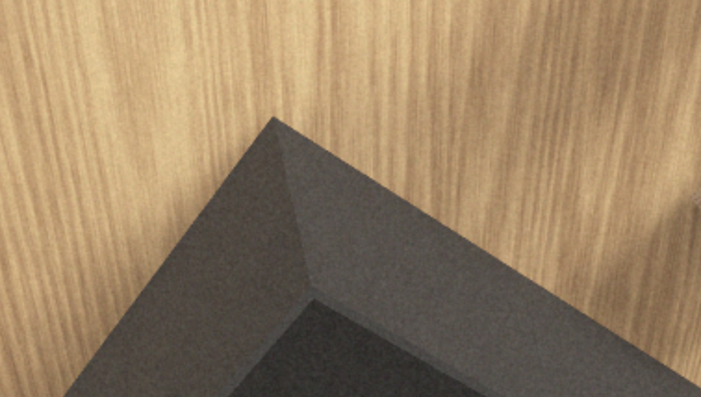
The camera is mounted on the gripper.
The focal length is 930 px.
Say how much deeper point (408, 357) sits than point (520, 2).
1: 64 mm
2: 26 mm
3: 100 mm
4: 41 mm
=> 4
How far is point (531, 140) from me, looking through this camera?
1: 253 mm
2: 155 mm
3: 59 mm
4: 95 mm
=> 1
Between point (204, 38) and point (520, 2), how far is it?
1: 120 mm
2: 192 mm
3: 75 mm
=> 3
